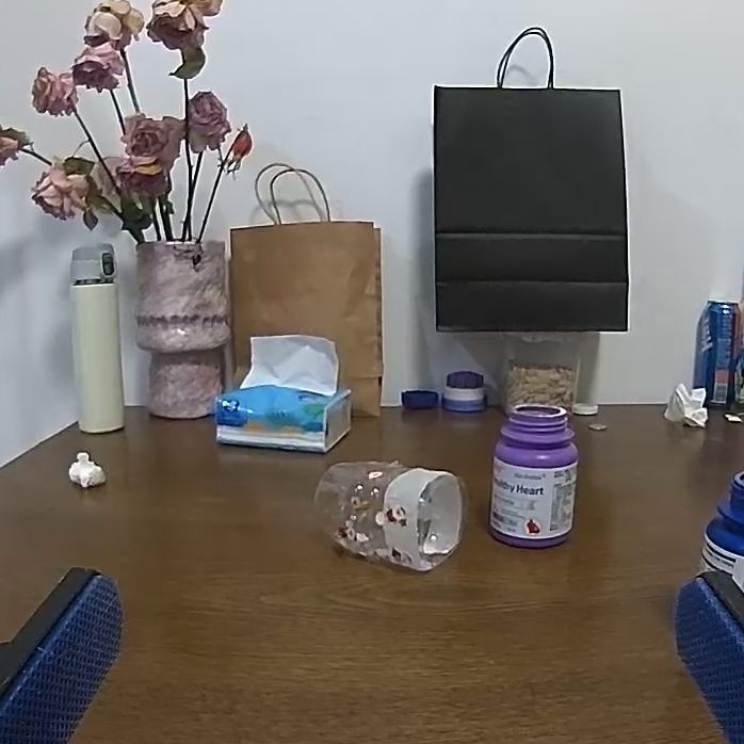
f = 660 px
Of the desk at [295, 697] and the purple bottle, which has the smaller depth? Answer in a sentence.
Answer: The desk is closer to the camera.
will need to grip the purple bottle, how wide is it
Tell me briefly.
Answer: About 2.5 inches.
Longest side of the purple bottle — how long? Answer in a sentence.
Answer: It measures roughly 4.2 inches.
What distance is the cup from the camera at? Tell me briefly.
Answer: 16.8 inches, roughly.
